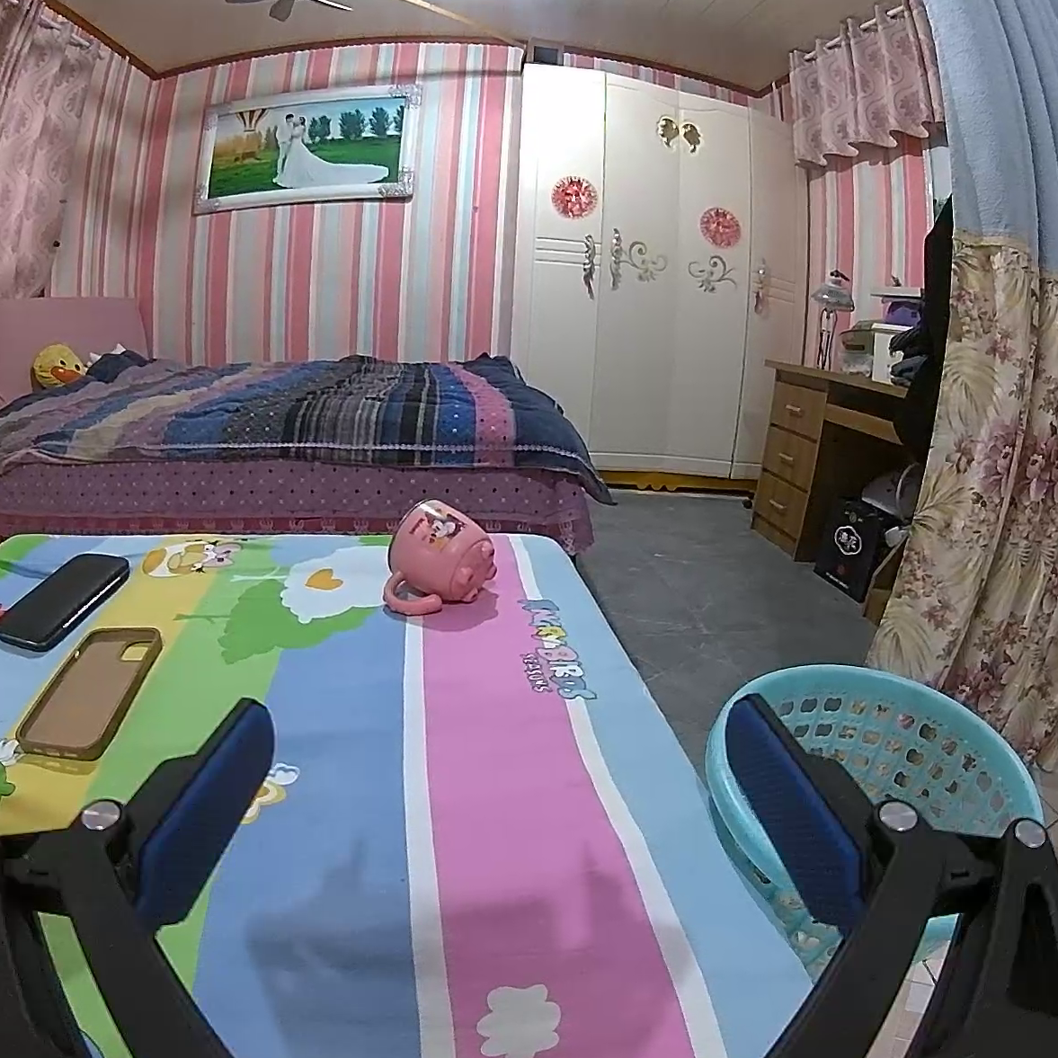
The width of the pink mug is 8.5 centimeters.
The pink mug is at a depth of 45.0 centimeters.
